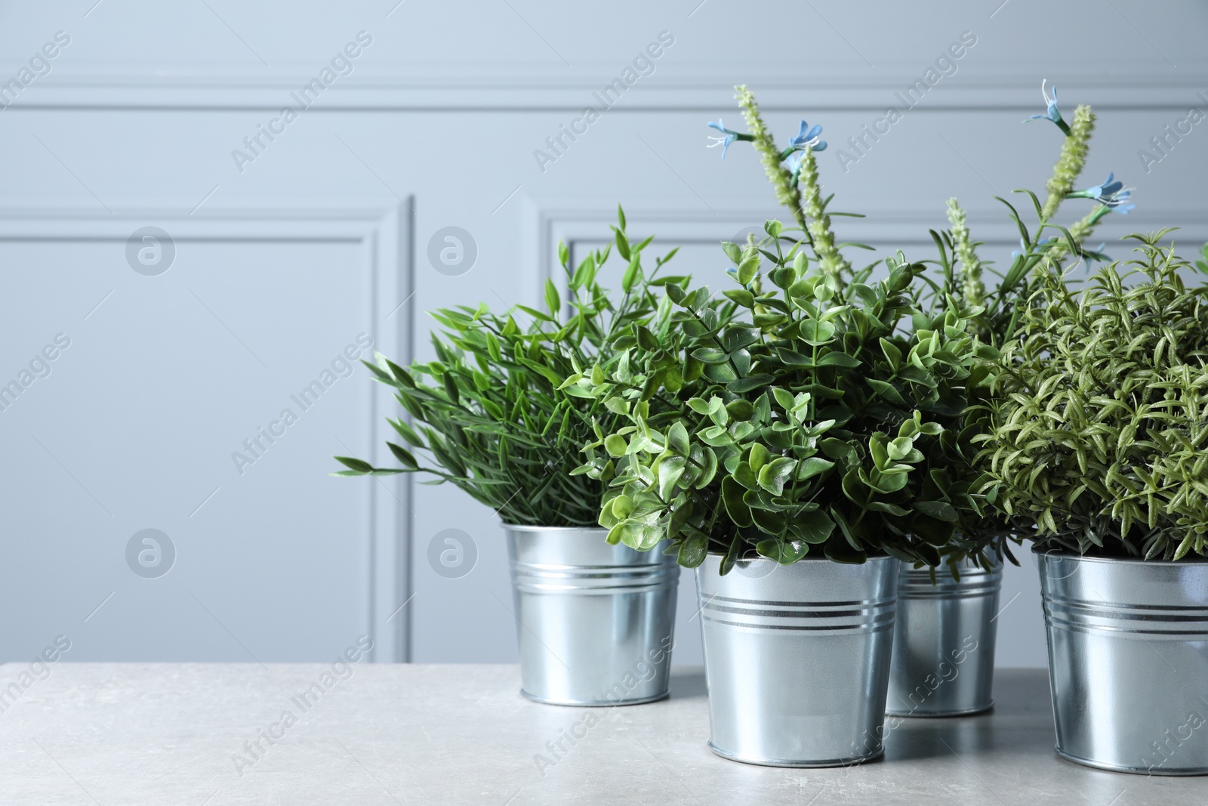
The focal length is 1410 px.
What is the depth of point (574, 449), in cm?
92.8
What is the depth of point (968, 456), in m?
0.825
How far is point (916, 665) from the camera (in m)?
0.937
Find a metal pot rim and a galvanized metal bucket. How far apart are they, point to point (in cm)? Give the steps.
Metal pot rim: pixel (805, 558), depth ≈ 80.0 cm
Galvanized metal bucket: pixel (797, 659), depth ≈ 79.5 cm
Difference across the image ≈ 5.6 cm
Depth difference = 80.0 - 79.5 = 0.5 cm
Distance = √(difference across the image² + depth difference²) = √(5.6² + 0.5²) = 5.6 cm
